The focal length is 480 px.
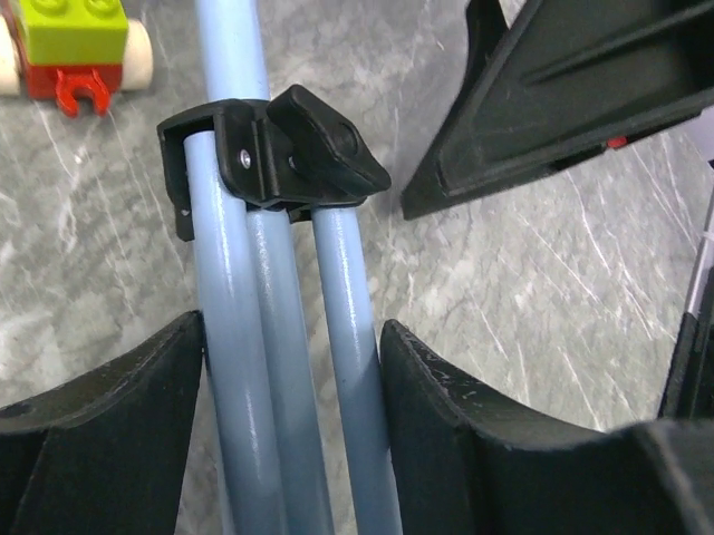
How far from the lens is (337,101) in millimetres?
268

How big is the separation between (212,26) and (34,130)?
3.74 inches

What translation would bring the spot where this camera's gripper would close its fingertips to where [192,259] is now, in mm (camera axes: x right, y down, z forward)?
(-48, -22, 45)

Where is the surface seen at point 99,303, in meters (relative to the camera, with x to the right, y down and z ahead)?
(-0.094, 0.013, 0.168)

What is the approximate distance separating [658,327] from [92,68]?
1.302 ft

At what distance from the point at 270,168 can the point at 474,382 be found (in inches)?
2.90

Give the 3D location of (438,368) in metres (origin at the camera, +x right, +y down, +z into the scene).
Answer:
(0.017, 0.021, 0.103)

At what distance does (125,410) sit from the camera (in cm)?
8.0

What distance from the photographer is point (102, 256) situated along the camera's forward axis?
0.174 m

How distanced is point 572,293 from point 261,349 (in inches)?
10.34

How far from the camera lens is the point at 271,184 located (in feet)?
0.415

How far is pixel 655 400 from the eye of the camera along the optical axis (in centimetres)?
34.0

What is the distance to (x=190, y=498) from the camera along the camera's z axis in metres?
0.164

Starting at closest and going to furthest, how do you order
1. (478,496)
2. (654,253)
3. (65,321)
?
(478,496) < (65,321) < (654,253)

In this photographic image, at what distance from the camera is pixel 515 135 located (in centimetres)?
14.5

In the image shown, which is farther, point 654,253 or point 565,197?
point 654,253

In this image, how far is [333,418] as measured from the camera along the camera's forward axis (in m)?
0.204

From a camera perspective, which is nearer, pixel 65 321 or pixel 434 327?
pixel 65 321

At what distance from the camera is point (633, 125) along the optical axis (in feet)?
0.452

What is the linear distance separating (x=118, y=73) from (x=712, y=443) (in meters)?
0.201

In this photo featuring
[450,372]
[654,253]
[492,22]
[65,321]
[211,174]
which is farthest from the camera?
[654,253]

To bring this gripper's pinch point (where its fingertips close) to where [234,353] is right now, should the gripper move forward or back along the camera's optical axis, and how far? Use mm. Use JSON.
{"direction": "back", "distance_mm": 29}

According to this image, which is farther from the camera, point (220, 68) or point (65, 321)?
point (65, 321)

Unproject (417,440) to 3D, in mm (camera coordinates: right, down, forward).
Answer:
(12, 34, 96)

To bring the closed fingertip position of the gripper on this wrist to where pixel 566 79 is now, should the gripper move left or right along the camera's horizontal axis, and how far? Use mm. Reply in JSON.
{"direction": "right", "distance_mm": 79}

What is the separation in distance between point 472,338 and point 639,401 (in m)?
0.147

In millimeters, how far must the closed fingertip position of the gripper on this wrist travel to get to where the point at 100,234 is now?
89
